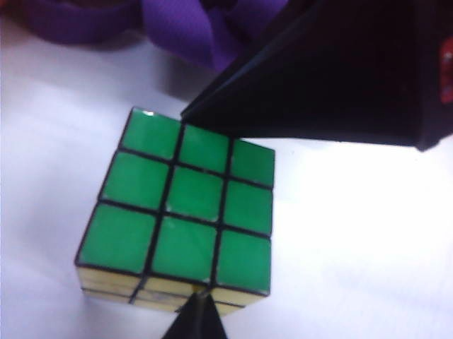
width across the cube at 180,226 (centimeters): 5.4
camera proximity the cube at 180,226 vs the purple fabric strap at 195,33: cube
